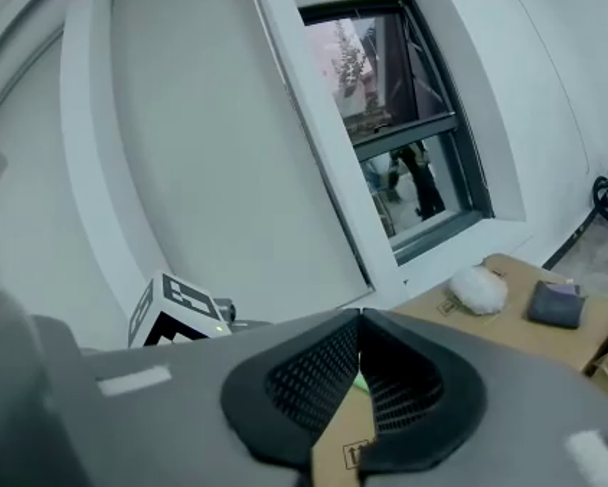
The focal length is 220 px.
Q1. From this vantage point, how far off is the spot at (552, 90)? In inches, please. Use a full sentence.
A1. The depth of the spot at (552, 90) is 21.4in.

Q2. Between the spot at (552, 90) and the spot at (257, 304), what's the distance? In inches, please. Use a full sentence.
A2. Going straight from the spot at (552, 90) to the spot at (257, 304) covers 79.6in.

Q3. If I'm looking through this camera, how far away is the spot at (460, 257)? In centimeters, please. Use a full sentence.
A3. The camera sees the spot at (460, 257) at a depth of 86.6cm.

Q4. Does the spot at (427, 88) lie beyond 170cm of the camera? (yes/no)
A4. No.

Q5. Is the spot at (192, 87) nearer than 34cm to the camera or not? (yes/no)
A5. No.

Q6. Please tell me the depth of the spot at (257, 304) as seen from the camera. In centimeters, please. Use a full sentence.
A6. In camera coordinates, the spot at (257, 304) has a depth of 101.2cm.

